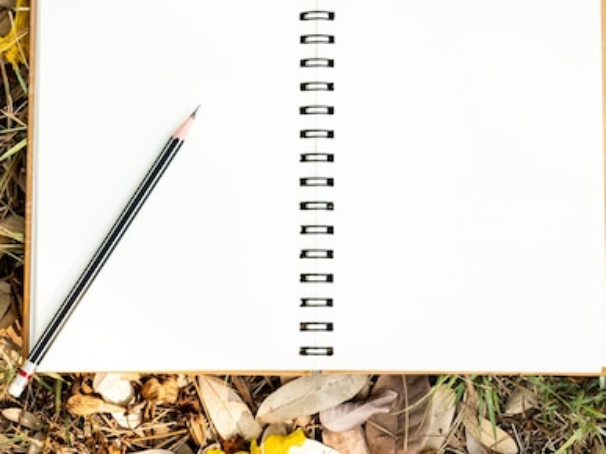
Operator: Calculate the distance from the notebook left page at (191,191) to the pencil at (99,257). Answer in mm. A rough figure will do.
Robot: 59
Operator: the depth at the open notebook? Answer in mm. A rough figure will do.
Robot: 747
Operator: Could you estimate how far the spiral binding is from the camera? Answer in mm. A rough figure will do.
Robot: 747
